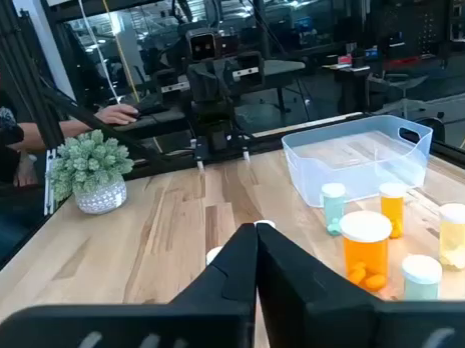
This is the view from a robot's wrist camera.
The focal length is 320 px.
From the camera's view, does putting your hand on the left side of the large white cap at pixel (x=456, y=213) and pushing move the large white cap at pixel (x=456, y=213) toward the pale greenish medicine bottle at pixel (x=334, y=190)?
No.
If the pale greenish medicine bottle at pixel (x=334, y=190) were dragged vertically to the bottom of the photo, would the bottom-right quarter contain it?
Yes.
